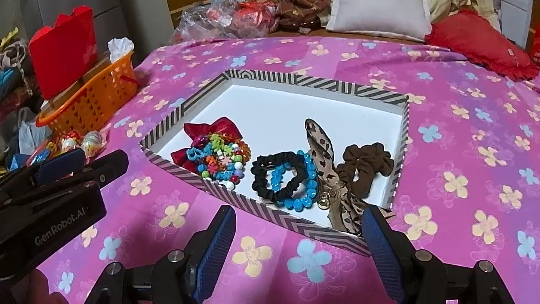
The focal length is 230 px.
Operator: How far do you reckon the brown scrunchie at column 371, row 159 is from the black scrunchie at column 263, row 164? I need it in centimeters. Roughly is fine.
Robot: 12 cm
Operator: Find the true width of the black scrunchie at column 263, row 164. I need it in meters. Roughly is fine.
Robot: 0.06 m
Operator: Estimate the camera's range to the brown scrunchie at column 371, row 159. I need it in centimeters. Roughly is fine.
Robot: 22 cm
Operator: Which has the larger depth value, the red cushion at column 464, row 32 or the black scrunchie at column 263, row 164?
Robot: the red cushion
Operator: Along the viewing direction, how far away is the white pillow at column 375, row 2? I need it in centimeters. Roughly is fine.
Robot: 71 cm
